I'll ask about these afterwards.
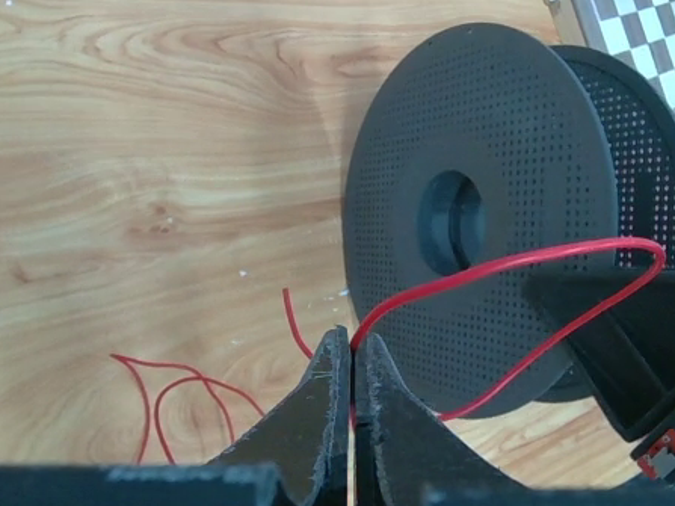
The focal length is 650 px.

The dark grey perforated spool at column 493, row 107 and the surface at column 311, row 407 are 253 millimeters apart.
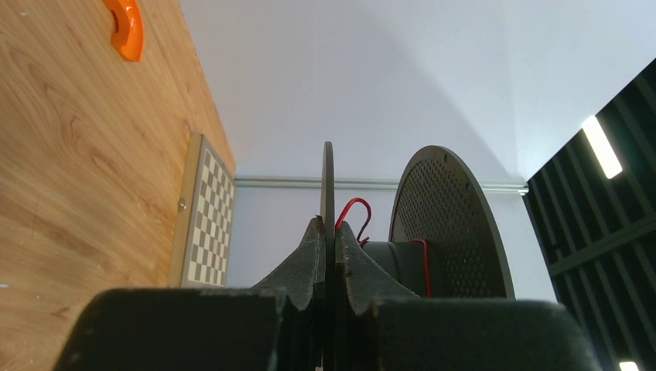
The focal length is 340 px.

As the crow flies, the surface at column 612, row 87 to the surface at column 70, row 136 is 1000 millimeters.
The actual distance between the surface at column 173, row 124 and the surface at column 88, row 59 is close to 214 millimeters.
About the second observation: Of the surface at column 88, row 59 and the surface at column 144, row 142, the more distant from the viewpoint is the surface at column 144, row 142.
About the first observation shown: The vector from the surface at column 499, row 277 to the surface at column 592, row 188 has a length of 58 millimeters.
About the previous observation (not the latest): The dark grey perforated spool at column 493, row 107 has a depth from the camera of 318 millimeters.
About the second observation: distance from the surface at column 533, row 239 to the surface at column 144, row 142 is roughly 1061 millimeters
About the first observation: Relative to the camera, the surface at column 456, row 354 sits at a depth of 328 millimeters.
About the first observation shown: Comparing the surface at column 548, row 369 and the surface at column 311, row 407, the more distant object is the surface at column 548, row 369.
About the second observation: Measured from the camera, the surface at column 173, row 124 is 559 millimeters away.
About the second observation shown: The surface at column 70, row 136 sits 325 millimeters from the camera.
